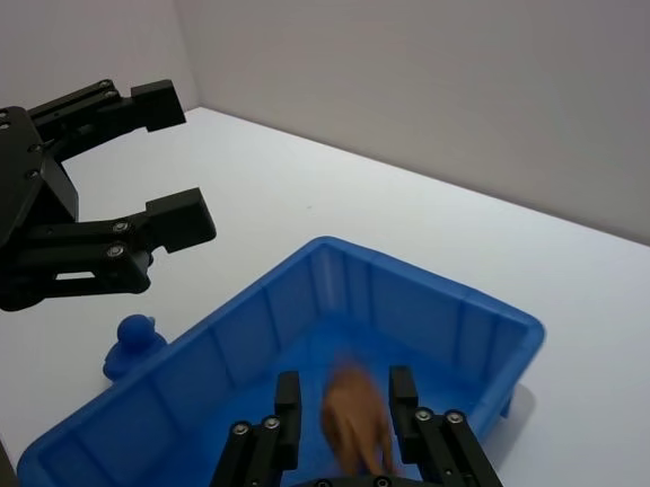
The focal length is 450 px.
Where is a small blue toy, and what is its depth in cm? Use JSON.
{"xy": [132, 344], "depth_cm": 32.7}
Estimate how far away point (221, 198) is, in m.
0.558
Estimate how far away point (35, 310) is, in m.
0.421
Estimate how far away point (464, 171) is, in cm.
51.6
